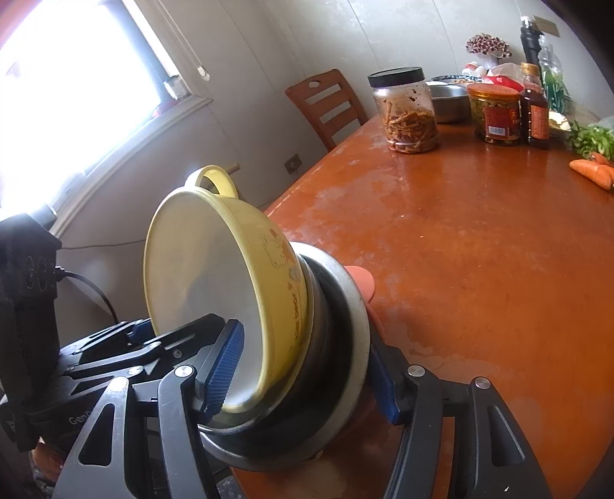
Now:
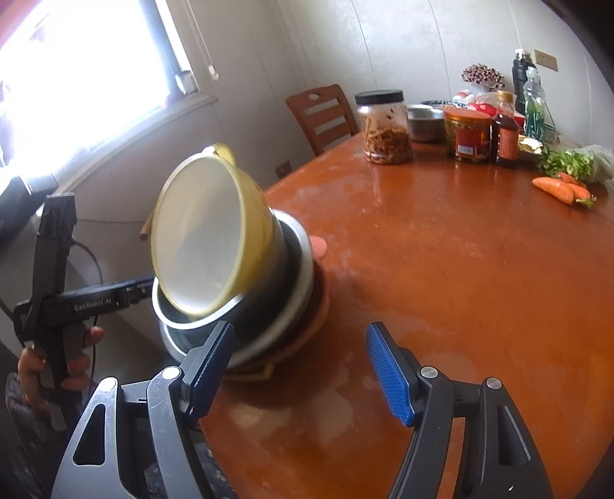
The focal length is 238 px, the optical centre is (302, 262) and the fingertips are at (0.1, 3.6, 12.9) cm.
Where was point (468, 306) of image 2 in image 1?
[536, 336]
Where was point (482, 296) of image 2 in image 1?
[549, 321]
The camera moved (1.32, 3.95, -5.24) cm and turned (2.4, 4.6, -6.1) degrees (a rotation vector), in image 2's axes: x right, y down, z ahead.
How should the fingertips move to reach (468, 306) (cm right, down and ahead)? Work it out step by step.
Same point in image 1: (536, 336)
Lens distortion: too large to triangulate
Depth ≈ 16.5 cm
Right of the camera ≈ 14.3 cm
Down from the camera ≈ 3.8 cm
Offset = (right, down, depth) − fingertips = (14.3, 3.8, 16.5) − (0.1, 3.6, 12.9) = (14.2, 0.2, 3.6) cm
Between the fingers? no
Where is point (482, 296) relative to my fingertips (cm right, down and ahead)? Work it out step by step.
Same point in image 1: (549, 321)
Lens distortion: too large to triangulate
Depth ≈ 16.6 cm
Right of the camera ≈ 16.2 cm
Down from the camera ≈ 3.0 cm
Offset = (right, down, depth) − fingertips = (16.2, 3.0, 16.6) − (0.1, 3.6, 12.9) = (16.1, -0.6, 3.7) cm
Between the fingers? no
